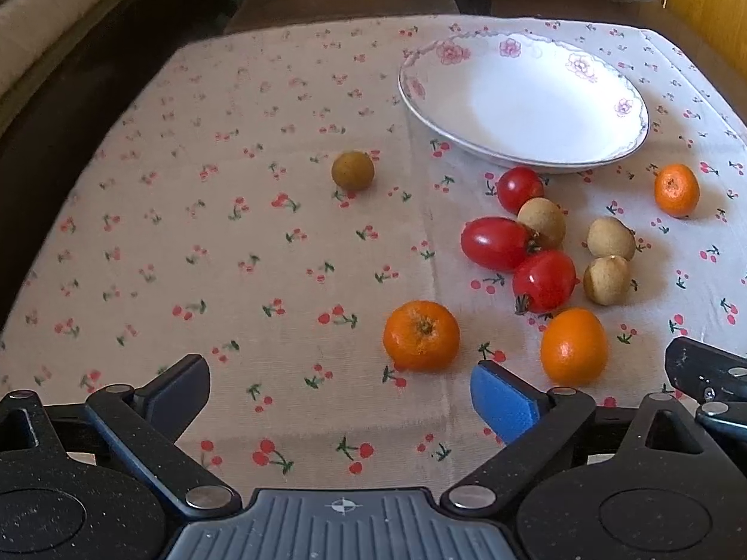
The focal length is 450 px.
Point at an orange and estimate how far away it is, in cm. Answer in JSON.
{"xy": [422, 333], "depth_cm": 19.3}
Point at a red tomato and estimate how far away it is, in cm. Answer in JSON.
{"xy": [518, 185], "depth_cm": 24.1}
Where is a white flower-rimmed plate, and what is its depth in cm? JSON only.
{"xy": [518, 98], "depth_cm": 31.9}
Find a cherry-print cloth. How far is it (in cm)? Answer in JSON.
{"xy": [206, 231], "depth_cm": 27.1}
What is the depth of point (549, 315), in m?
0.21
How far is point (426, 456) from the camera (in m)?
0.18
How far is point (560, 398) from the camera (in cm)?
9.5
